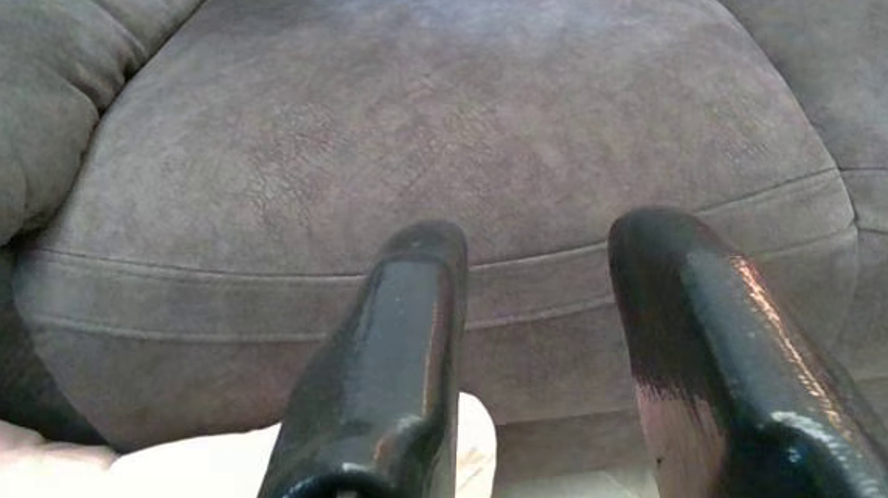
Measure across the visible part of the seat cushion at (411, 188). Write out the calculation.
Physical size ~ 46.2 cm
Edge pixels: (58, 218), (826, 154)
Size in the image = sqrt((826 - 58)**2 + (218 - 154)**2) = 771 px
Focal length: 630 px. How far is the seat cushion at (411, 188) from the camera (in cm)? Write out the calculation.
Distance from the camera = focal length * physical size / size in the image = 630 * 46.2 / 771 = 37.8 cm
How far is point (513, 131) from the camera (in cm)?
38.1
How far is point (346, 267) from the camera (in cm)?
36.1
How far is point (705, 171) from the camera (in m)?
0.38
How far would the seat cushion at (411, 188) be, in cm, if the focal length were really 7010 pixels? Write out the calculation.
Distance from the camera = focal length * physical size / size in the image = 7010 * 46.2 / 771 = 420.1 cm
